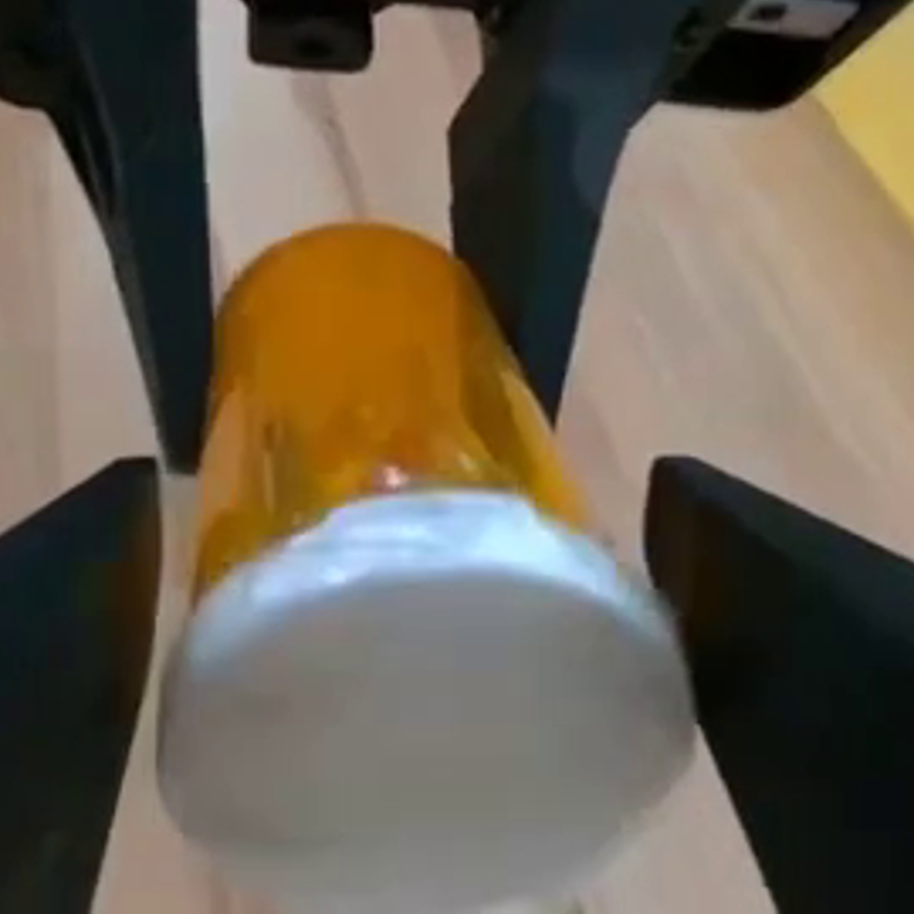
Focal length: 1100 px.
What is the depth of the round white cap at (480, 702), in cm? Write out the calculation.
True span ≈ 4.3 cm
Endpoints: (164, 702), (688, 702)
Apparent span = 688 - 164 = 524 px
Distance from the camera = focal length × true span / apparent span = 1100 × 4.3 / 524 = 9.0 cm
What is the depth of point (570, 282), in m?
0.146
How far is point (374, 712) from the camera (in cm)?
8.7
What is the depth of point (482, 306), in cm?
13.3
